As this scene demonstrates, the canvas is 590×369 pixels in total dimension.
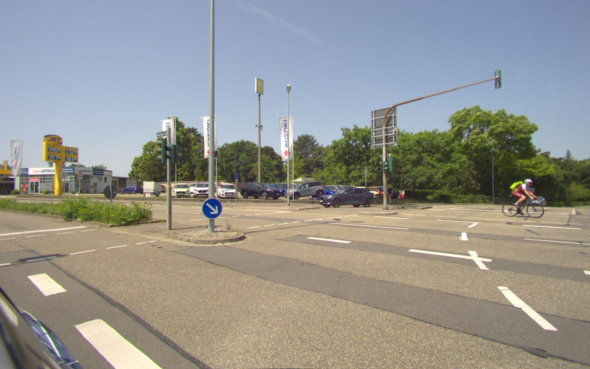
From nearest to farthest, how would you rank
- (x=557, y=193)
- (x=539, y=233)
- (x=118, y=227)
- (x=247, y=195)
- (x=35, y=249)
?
(x=35, y=249)
(x=539, y=233)
(x=118, y=227)
(x=247, y=195)
(x=557, y=193)

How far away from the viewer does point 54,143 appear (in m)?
40.9

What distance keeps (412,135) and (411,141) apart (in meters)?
5.41

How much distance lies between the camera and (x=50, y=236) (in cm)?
972

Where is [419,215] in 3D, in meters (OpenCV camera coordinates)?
(6.52, 1.57, 15.48)

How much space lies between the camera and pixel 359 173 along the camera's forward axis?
97.5ft

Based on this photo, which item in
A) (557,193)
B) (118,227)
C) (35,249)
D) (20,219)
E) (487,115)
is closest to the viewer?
(35,249)

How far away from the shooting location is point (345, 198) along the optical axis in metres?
23.1

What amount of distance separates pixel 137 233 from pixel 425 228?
956cm

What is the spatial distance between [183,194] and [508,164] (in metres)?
56.9

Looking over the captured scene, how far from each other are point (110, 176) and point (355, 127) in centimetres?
5395

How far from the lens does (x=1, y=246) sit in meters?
8.07

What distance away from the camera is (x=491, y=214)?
52.8 feet

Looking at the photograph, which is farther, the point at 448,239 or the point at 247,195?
the point at 247,195

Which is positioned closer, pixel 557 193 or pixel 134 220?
pixel 134 220

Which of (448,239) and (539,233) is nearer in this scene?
(448,239)

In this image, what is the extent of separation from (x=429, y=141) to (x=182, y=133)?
58354mm

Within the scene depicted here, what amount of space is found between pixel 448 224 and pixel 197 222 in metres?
10.2

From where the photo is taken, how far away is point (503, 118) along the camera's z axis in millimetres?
49254

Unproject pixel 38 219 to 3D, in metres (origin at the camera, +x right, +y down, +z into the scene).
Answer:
(-12.67, 1.74, 15.41)

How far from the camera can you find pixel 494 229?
32.2 feet

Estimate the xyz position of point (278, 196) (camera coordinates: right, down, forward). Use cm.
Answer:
(-121, 121, 3015)

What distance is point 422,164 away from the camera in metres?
35.9
